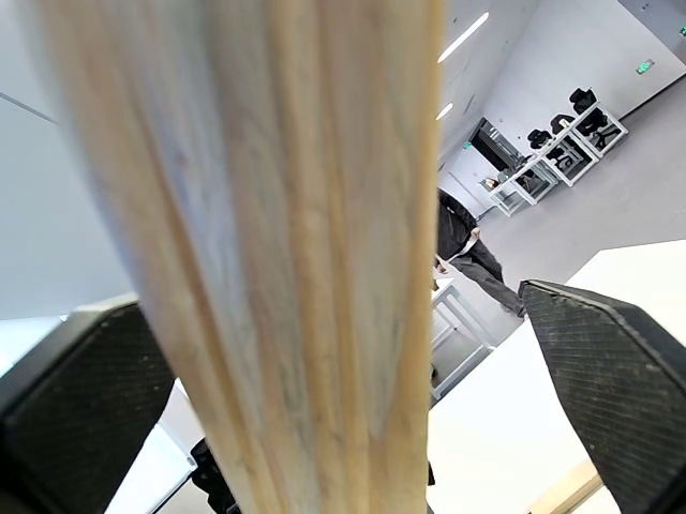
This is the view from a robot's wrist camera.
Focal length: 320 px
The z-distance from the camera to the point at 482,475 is 0.440 metres.
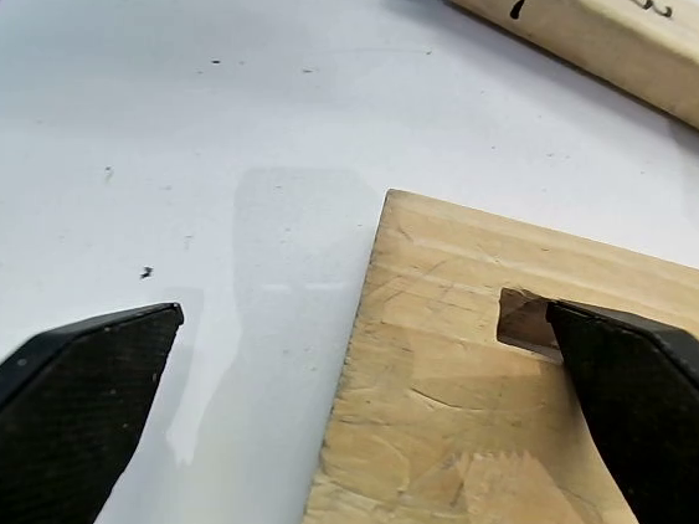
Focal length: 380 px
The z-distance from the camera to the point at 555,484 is 0.077 metres.
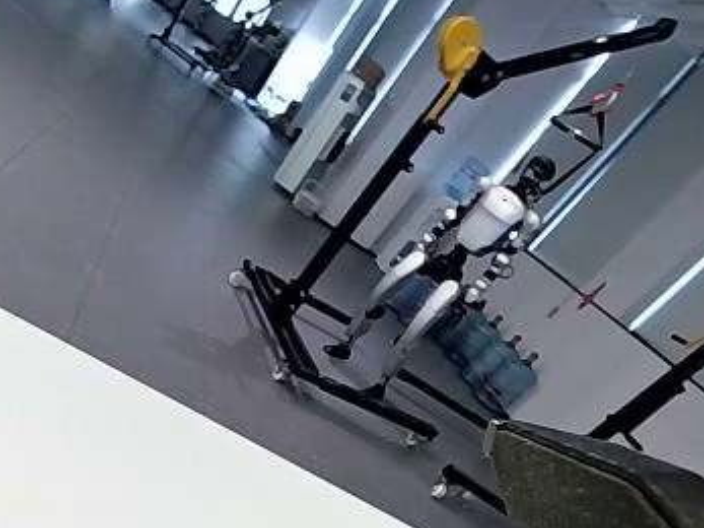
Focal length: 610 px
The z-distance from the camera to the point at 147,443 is 0.371 metres.
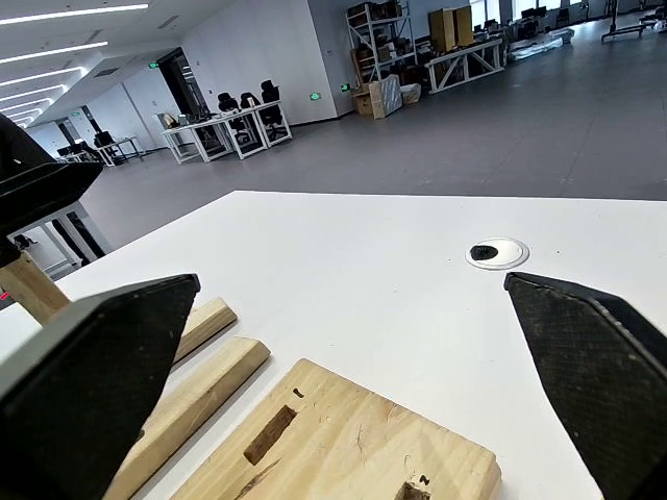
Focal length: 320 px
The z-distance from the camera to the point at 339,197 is 0.559 metres.
